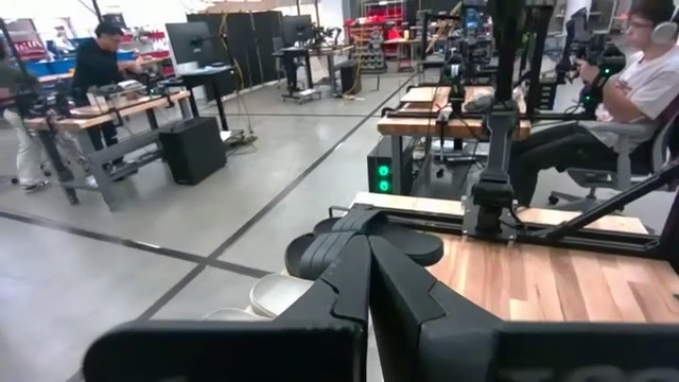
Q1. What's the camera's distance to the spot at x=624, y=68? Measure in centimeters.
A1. Somewhere near 176.5 centimeters.

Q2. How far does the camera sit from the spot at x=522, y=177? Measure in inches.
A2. About 80.9 inches.

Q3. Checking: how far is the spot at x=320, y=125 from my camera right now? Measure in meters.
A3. The depth is 5.082 meters.

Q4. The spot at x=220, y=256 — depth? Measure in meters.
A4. Around 2.384 meters.

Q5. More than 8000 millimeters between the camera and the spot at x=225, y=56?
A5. no

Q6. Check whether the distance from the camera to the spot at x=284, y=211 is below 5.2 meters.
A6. yes

